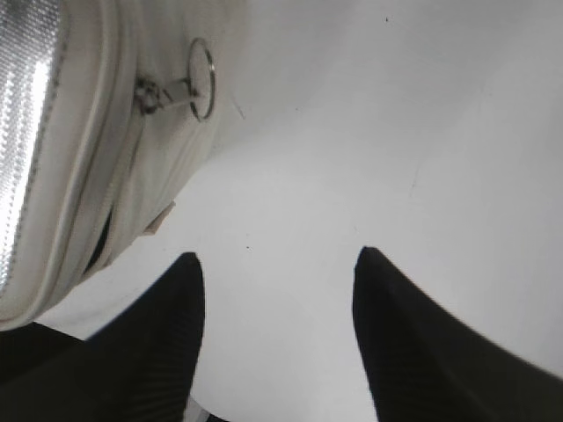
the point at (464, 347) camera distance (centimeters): 7
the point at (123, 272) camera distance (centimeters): 31
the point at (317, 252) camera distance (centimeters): 28
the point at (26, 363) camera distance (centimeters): 37
